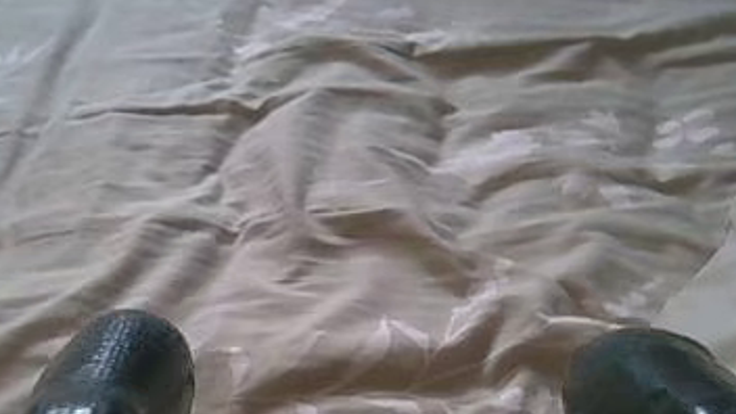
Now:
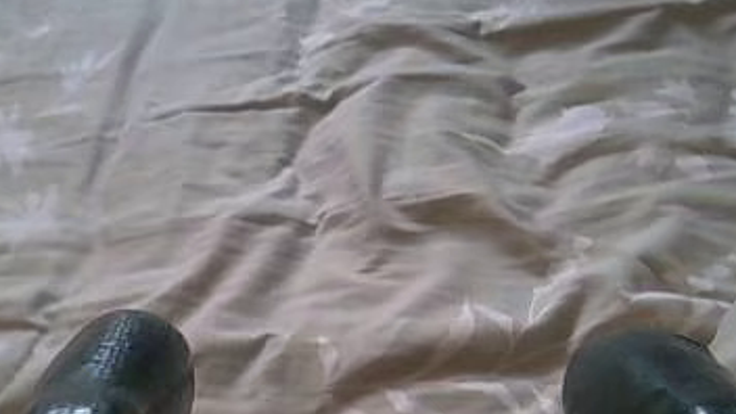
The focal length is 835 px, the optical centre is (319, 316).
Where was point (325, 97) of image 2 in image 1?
[255, 106]
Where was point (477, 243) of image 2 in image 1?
[399, 260]
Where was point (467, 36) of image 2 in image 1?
[402, 56]
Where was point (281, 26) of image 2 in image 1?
[216, 33]
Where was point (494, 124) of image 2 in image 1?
[423, 143]
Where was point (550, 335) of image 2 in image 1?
[466, 355]
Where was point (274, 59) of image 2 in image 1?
[207, 65]
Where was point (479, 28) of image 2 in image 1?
[414, 48]
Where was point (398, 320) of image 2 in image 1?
[314, 333]
